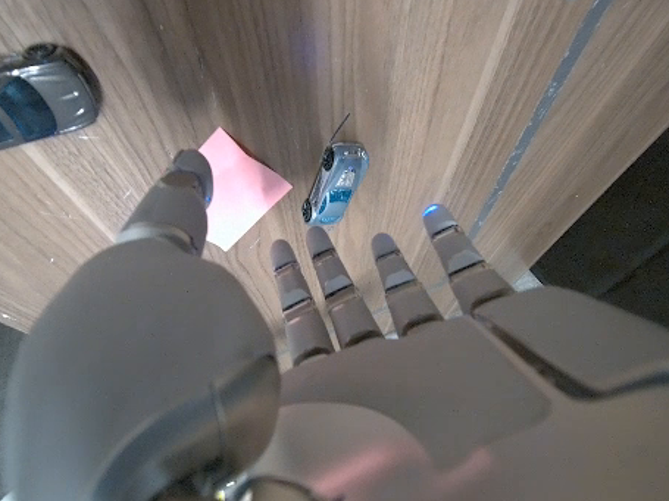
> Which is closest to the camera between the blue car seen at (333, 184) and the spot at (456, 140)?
the blue car seen at (333, 184)
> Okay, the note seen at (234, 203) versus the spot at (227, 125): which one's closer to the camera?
the spot at (227, 125)
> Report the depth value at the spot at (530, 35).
24.3 cm
